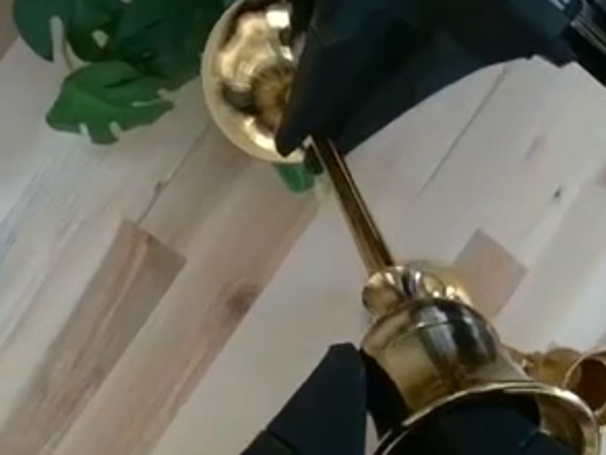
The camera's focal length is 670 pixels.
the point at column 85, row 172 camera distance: 0.36 m.
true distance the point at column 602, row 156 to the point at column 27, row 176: 0.36 m.
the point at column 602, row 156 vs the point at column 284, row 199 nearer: The point at column 284, row 199.
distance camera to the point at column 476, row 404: 0.08 m.
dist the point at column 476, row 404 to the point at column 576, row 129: 0.40 m.
